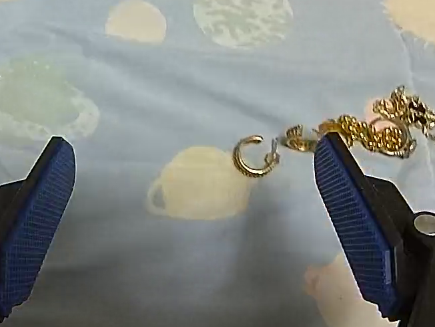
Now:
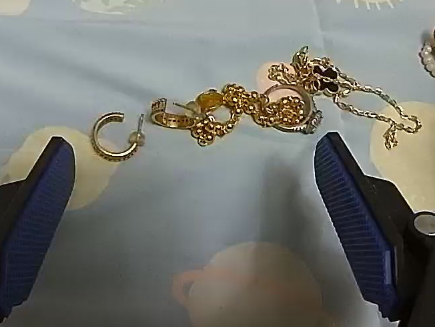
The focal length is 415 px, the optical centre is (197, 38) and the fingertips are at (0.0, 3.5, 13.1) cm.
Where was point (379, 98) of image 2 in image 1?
out of view
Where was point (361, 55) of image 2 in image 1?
out of view
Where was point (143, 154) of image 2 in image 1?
[277, 172]
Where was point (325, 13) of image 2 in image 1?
[414, 57]
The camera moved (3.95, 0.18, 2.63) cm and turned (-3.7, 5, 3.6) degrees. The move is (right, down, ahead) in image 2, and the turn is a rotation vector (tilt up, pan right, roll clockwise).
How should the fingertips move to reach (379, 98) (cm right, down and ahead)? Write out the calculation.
In image 1: out of view, so can't triangulate
Depth ~ 15.9 cm
Right of the camera ~ 7.6 cm
Down from the camera ~ 2.5 cm
From the fingertips = (right, down, depth) - fingertips = (7.6, 2.5, 15.9) - (0.0, 3.5, 13.1) = (7.6, -1.0, 2.8) cm
If I closed now, would that point be between the fingertips? no
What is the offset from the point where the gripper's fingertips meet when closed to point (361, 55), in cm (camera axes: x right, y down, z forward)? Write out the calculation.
In image 1: out of view, so can't triangulate
Depth ~ 17.1 cm
Right of the camera ~ 7.2 cm
Down from the camera ~ 0.8 cm
From the fingertips = (right, down, depth) - fingertips = (7.2, 0.8, 17.1) - (0.0, 3.5, 13.1) = (7.2, -2.7, 4.0) cm
If I closed now, would that point be between the fingertips? no
